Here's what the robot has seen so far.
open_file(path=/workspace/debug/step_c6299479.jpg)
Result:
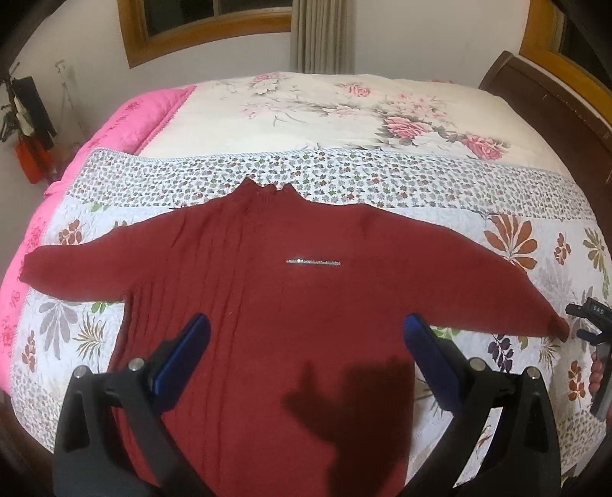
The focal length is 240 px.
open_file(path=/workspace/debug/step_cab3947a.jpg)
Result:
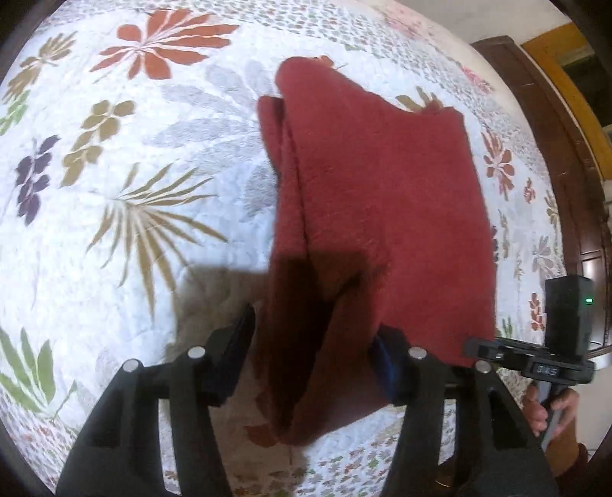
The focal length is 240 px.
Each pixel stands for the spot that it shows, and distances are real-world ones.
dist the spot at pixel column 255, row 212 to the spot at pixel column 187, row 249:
0.049m
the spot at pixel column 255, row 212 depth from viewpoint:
0.145m
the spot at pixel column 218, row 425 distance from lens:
0.103m
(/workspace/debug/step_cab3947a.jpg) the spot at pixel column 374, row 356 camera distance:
0.087m
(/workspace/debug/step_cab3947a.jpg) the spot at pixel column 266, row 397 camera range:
0.114m
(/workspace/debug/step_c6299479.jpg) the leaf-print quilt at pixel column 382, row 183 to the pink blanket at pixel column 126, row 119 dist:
0.833m
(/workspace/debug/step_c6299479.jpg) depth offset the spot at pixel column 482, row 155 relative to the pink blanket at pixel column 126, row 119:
-0.113m
